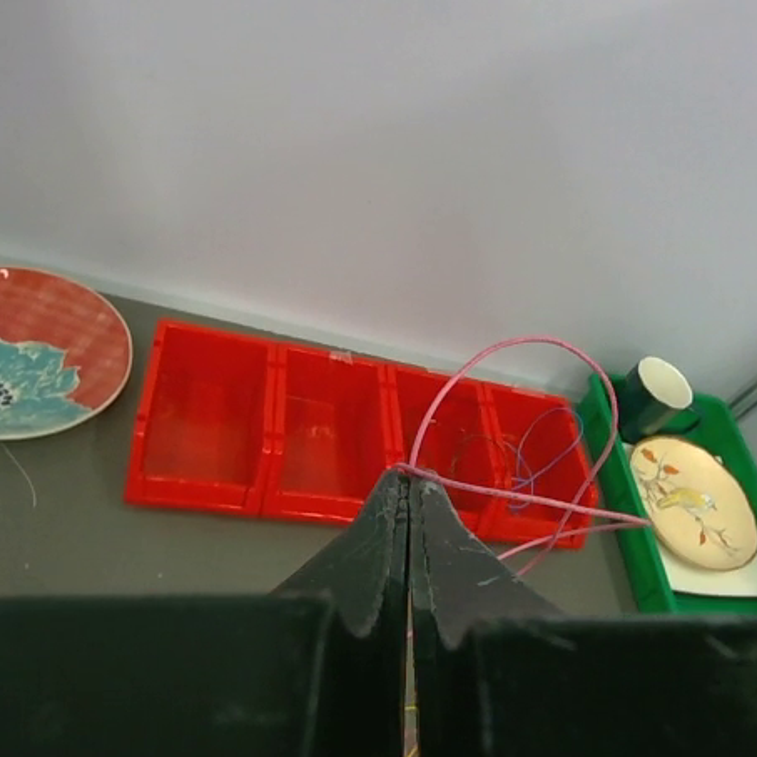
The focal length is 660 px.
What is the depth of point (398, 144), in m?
0.664
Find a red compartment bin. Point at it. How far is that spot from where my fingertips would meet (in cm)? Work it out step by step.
Where the fingertips would meet: at (410, 486), depth ≈ 14.9 cm
Red compartment bin: at (203, 438), depth ≈ 67.0 cm
Forward = object depth - fingertip depth = 67.0 - 14.9 = 52.1 cm
Right of the fingertips ≈ -21.0 cm
Down from the fingertips ≈ 1.8 cm
Total distance = √(forward² + right² + down²) = √(52.1² + (-21.0)² + 1.8²) = 56.2 cm
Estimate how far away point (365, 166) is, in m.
0.680
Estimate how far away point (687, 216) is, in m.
0.751
